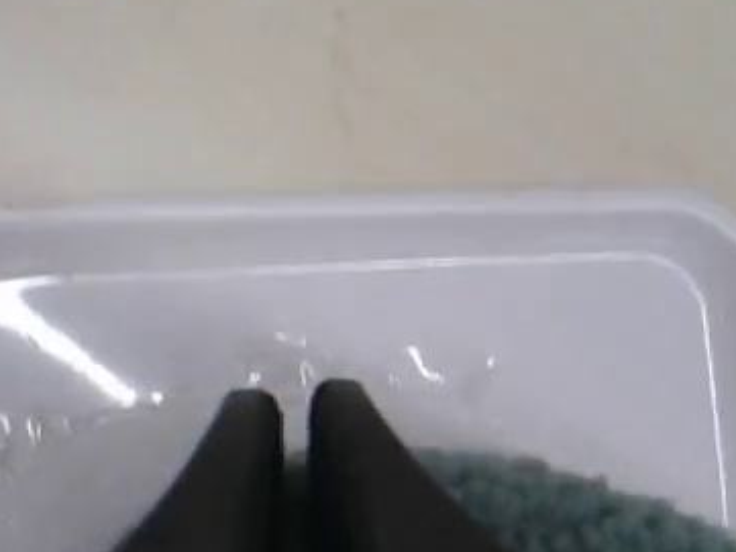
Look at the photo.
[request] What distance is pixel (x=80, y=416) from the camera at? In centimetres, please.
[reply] 25.7 cm
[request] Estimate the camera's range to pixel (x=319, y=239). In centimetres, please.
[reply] 27.4 cm
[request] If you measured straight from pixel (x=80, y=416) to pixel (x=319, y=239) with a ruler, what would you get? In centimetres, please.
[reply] 7.9 cm
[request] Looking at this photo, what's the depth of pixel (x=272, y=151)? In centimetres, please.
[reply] 27.7 cm
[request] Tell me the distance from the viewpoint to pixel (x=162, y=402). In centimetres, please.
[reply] 26.1 cm
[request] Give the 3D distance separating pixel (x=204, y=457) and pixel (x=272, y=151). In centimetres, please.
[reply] 18.9 cm
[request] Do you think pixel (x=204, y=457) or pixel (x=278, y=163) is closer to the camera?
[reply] pixel (x=204, y=457)
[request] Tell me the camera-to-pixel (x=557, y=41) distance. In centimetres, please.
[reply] 29.5 cm
